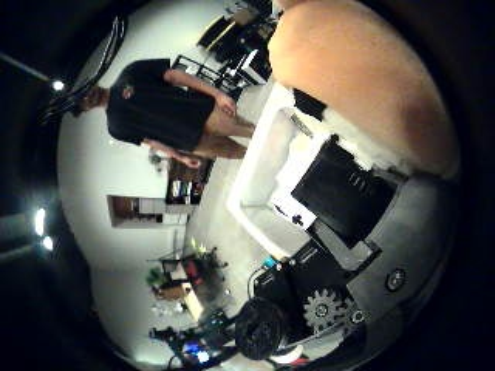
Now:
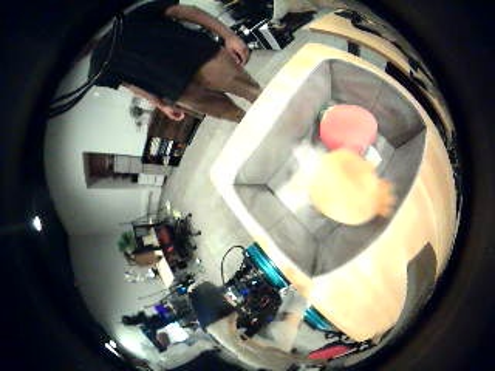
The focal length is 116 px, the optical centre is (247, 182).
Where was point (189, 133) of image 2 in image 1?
[205, 173]
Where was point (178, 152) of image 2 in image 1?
[198, 191]
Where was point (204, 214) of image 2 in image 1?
[229, 245]
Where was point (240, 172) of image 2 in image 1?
[243, 196]
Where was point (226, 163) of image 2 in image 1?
[237, 194]
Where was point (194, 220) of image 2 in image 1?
[219, 253]
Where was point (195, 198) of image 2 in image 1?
[219, 232]
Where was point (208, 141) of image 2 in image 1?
[222, 179]
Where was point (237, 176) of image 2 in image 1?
[242, 200]
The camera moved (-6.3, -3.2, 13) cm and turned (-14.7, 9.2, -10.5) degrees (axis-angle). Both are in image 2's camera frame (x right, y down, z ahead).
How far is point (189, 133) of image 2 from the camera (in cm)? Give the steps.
Match in image 1: (205, 173)
Lens distortion: too large to triangulate
Estimated depth ≈ 196.7 cm
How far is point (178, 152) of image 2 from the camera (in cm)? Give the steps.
Match in image 1: (198, 191)
Lens distortion: too large to triangulate
Estimated depth ≈ 220.3 cm
